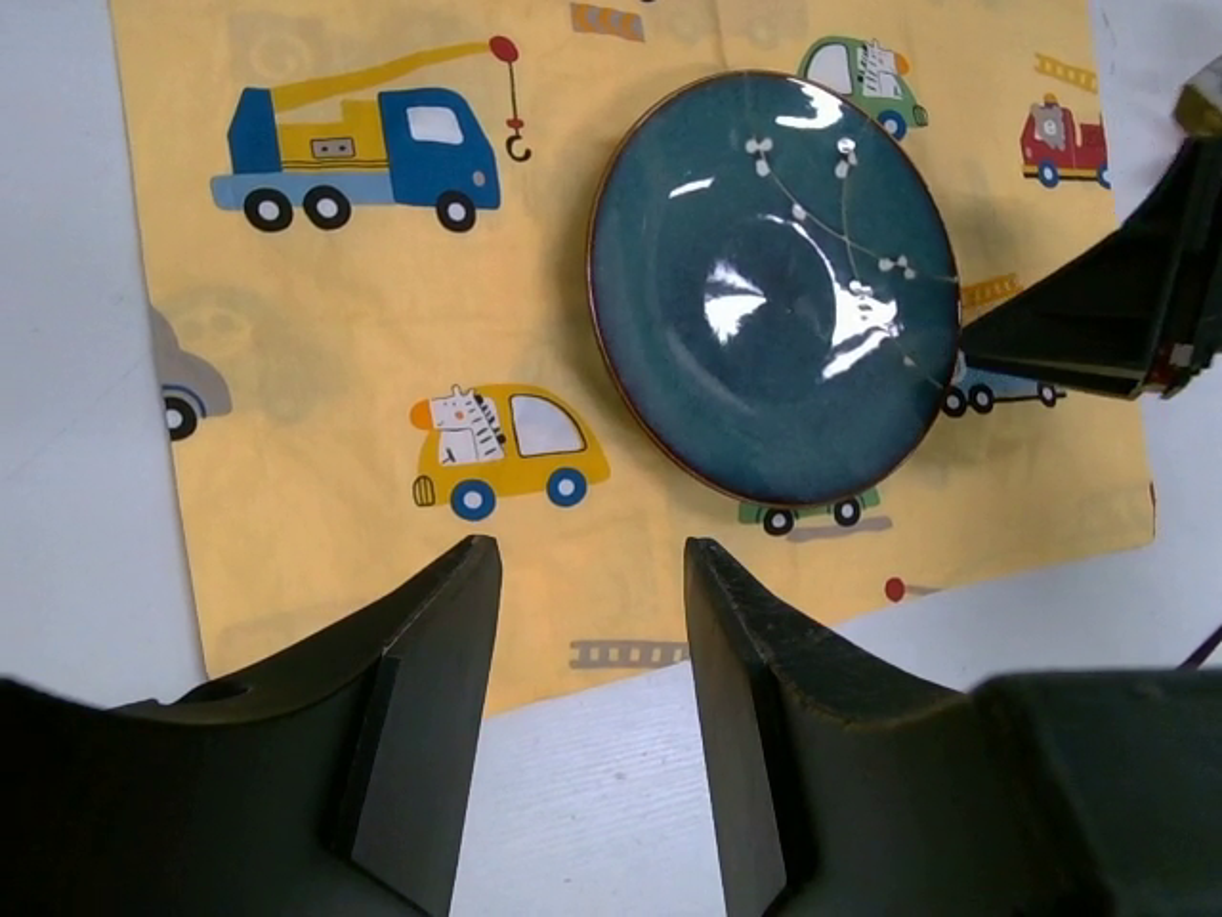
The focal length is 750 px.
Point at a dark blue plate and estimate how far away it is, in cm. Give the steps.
Pixel: (774, 287)
Opposite edges: (611, 160), (935, 419)
Apparent size = √((935 - 611)² + (419 - 160)²) = 415 px
True size ≈ 21.2 cm
Depth = focal length · true size / apparent size = 750 · 21.2 / 415 = 38.3 cm
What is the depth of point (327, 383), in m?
0.31
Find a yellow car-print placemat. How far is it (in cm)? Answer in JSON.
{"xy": [346, 287], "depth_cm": 31.3}
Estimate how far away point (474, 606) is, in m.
0.13
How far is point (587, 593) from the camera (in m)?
0.35
